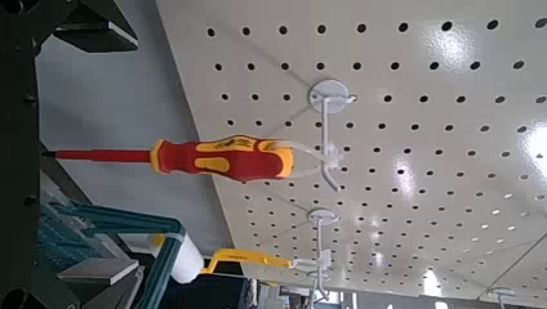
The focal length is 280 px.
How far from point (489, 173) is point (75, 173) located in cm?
54.0

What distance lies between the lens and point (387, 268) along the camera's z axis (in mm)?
431

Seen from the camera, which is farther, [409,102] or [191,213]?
[191,213]

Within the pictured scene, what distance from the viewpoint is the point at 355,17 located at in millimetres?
197

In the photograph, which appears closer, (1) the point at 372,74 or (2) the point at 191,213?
(1) the point at 372,74

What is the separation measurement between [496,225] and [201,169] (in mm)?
348

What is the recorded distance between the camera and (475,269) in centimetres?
40.2

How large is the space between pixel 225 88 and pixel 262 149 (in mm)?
99

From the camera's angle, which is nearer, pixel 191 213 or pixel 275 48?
pixel 275 48

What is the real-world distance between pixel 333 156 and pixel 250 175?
6.1 cm

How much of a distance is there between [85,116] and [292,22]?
288 millimetres

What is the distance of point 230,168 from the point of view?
184 millimetres

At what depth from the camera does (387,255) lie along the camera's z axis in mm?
406

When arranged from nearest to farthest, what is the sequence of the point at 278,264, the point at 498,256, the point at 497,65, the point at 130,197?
the point at 497,65
the point at 278,264
the point at 498,256
the point at 130,197

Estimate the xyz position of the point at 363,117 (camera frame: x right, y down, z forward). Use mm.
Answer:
(79, -36, 252)

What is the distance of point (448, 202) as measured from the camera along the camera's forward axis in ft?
1.025

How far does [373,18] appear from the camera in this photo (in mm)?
196

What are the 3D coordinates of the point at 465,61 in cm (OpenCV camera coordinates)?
(14.1, -7.2, 20.6)

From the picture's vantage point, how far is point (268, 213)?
0.373m

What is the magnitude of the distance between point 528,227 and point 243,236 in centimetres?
35.8

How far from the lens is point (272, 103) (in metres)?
0.256

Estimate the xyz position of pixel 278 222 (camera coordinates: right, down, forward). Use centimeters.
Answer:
(0.4, 8.9, 38.4)

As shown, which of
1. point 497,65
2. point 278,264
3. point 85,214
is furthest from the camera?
point 278,264
